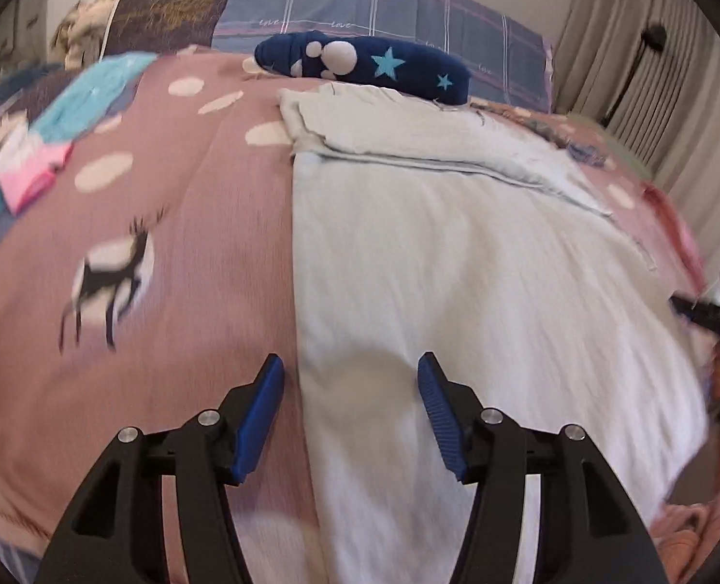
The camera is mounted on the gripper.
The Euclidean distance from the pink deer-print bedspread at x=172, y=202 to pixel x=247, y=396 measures 6 inches.
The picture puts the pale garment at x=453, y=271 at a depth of 6 inches.
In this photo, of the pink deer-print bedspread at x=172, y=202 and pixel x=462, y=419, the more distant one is the pink deer-print bedspread at x=172, y=202.
